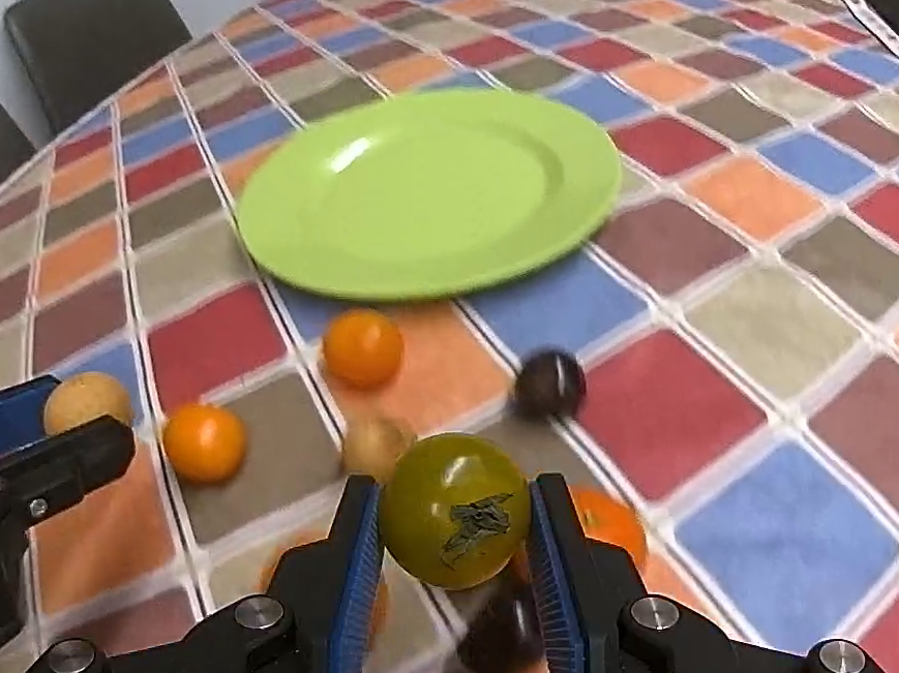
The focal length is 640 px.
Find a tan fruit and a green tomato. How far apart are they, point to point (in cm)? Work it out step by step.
Tan fruit: pixel (89, 403), depth ≈ 15.6 cm
Green tomato: pixel (456, 509), depth ≈ 10.7 cm
Gap across the image ≈ 10.2 cm
Depth gap = 15.6 − 10.7 = 4.9 cm
Straight-line distance = √(gap across the image² + depth gap²) = √(10.2² + 4.9²) = 11.3 cm
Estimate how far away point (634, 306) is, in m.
0.286
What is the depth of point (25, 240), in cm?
42.0
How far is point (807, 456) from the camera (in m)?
0.216
